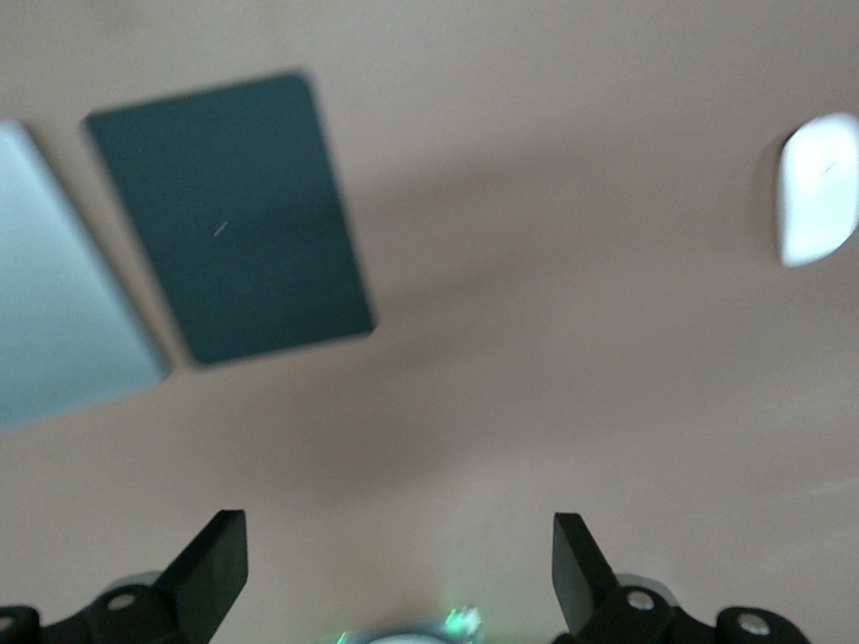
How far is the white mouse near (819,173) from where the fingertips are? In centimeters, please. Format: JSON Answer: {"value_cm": 44.2}
